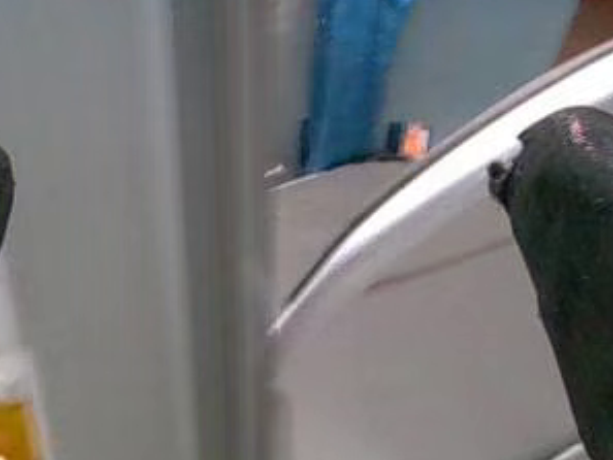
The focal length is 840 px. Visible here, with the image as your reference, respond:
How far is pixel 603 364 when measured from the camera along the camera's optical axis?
8.7 centimetres

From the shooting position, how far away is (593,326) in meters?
0.088

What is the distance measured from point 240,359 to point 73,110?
16.3cm

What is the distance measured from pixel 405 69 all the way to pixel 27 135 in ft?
2.006

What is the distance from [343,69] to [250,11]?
0.539 m

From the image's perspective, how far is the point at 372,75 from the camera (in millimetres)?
850

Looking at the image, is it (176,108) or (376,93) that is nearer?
(176,108)

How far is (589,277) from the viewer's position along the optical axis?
8.8 centimetres

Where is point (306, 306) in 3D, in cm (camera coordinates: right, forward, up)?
(-0.1, 36.7, -3.3)

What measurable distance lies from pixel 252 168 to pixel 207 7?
0.075 m

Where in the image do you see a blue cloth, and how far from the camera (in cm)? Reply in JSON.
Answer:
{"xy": [353, 44], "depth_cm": 83.2}

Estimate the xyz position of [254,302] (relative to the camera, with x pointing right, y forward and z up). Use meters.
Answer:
(-0.025, 0.394, -0.034)

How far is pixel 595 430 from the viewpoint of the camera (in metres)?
0.089

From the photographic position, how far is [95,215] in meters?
0.335

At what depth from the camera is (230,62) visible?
32.4 cm

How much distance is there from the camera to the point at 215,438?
445 mm
